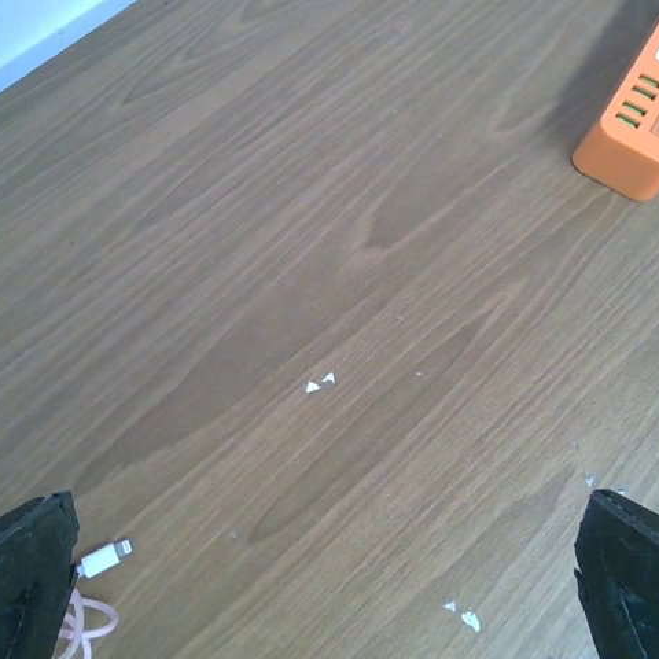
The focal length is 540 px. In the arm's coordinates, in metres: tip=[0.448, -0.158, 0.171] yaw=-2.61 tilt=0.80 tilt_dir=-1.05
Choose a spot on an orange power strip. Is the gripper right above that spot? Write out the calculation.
Orange power strip: at (645, 136)
Spot straight below the gripper: (323, 532)
Offset right in the picture ≈ 0.168 m
Offset up in the picture ≈ 0.187 m
Picture right, in the arm's axes = (cos(yaw), sin(yaw)) = (cos(-2.61), sin(-2.61)) = (-0.862, -0.507)
Picture up, in the arm's axes = (-sin(yaw), cos(yaw)) = (0.507, -0.862)
Move = offset right * picture right + offset up * picture up = 0.168 * (-0.862, -0.507) + 0.187 * (0.507, -0.862) = (-0.050, -0.246) m
Target = tip + move = (0.448, -0.158) + (-0.050, -0.246) = (0.398, -0.404) m
Distance to move = sqrt((-0.050)^2 + (-0.246)^2) = 0.251 m
Lined up (within 0.02 m)? 0.251 >= 0.02, so no
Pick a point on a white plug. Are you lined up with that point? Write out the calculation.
White plug: at (103, 559)
Spot straight below the gripper: (323, 532)
Offset right in the picture ≈ -0.096 m
Offset up in the picture ≈ -0.011 m
Picture right, in the arm's axes = (cos(yaw), sin(yaw)) = (cos(-2.61), sin(-2.61)) = (-0.862, -0.507)
Picture up, in the arm's axes = (-sin(yaw), cos(yaw)) = (0.507, -0.862)
Move = offset right * picture right + offset up * picture up = -0.096 * (-0.862, -0.507) + (-0.011) * (0.507, -0.862) = (0.077, 0.058) m
Target = tip + move = (0.448, -0.158) + (0.077, 0.058) = (0.525, -0.100) m
Distance to move = sqrt(0.077^2 + 0.058^2) = 0.096 m
Lined up (within 0.02 m)? 0.096 >= 0.02, so no
